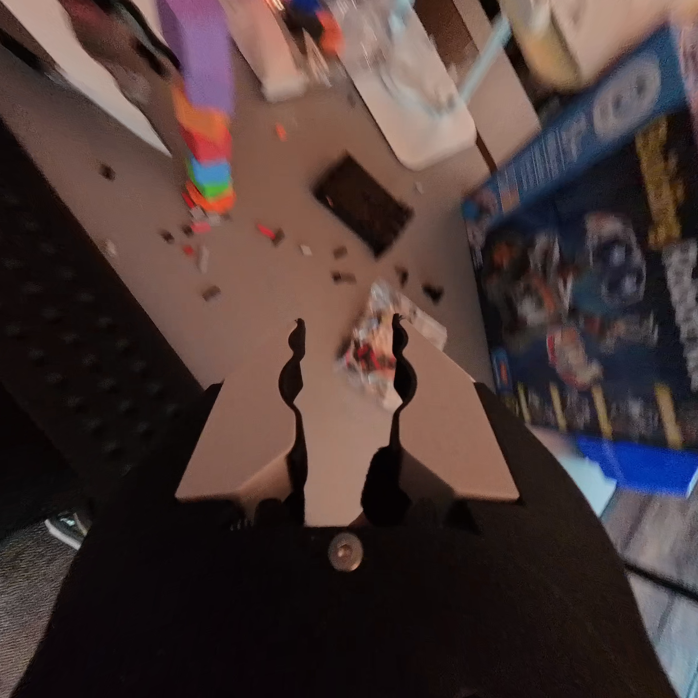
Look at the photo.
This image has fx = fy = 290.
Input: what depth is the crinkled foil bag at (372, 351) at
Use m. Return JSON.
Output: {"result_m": 0.326}
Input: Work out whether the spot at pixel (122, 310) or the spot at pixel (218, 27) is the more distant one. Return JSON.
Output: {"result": "spot at pixel (122, 310)"}
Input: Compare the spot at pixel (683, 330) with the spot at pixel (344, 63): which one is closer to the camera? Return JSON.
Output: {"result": "spot at pixel (683, 330)"}
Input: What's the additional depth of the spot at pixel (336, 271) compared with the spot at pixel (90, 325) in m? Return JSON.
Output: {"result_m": 0.105}
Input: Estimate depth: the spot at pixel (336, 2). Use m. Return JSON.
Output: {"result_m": 0.329}
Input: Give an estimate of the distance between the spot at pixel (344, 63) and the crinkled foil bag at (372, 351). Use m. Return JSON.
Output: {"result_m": 0.336}
